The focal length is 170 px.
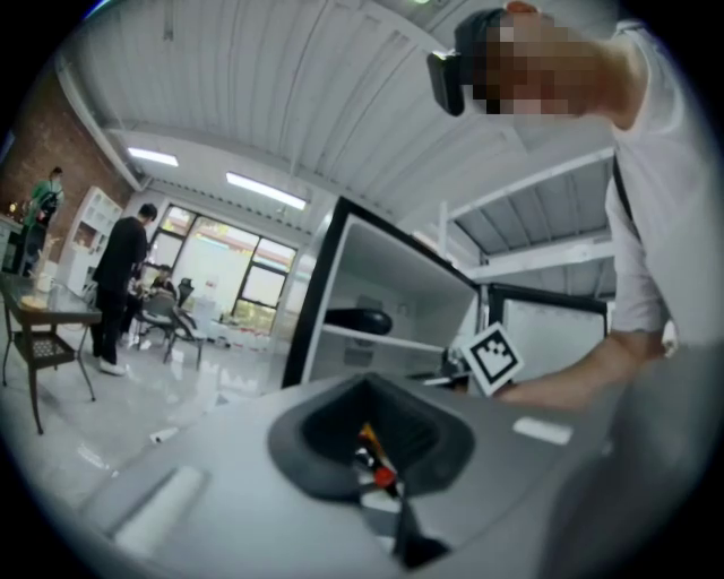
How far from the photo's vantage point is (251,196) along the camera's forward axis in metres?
2.613

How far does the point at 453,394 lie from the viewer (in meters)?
0.069

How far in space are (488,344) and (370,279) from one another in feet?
1.079

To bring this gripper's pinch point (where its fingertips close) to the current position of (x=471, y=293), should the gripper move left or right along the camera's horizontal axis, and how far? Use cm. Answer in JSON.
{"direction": "right", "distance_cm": 26.9}

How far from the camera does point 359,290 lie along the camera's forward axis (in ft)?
1.511

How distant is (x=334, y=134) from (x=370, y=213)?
196.6cm

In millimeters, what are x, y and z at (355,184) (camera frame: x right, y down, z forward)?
(-111, -1441, 2146)

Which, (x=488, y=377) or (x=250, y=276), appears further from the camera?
(x=250, y=276)

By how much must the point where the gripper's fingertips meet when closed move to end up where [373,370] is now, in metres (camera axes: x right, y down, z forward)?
(0.020, 0.177, 0.344)

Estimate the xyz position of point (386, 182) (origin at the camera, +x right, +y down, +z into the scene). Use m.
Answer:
(0.291, -1.382, 1.997)

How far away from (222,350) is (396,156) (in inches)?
157.08

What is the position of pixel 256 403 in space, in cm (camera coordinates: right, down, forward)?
(-4.6, 4.9, 5.8)

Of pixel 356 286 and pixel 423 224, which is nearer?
pixel 356 286

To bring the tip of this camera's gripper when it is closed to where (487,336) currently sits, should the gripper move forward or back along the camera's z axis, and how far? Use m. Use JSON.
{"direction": "forward", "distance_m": 0.072}

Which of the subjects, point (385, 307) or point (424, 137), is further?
point (424, 137)

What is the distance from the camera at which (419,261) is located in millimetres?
309

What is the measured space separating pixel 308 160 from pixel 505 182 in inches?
89.59

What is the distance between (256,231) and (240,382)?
9.678 ft

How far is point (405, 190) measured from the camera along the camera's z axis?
80.86 inches

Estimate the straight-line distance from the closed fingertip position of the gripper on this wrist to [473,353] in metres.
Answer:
0.141

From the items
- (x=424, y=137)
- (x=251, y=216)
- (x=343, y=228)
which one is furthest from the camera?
(x=251, y=216)

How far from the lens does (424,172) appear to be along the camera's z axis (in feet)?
5.563

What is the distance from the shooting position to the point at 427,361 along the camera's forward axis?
45.7 centimetres

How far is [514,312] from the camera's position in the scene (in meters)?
0.330

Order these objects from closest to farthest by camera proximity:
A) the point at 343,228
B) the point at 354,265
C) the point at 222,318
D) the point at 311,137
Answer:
the point at 343,228, the point at 354,265, the point at 311,137, the point at 222,318

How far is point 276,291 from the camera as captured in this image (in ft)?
11.070

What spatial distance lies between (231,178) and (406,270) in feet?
8.835
